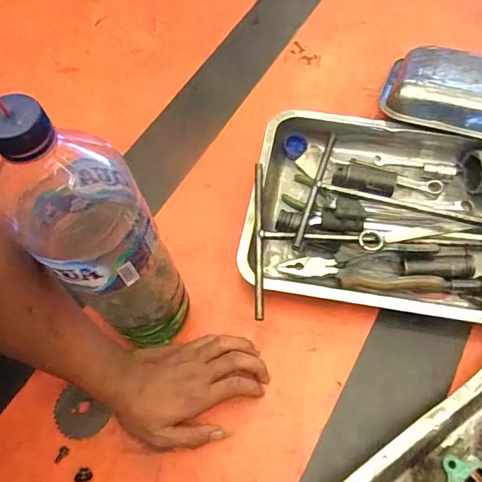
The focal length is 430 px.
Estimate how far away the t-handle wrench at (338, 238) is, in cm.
48.3
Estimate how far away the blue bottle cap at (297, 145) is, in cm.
57.6
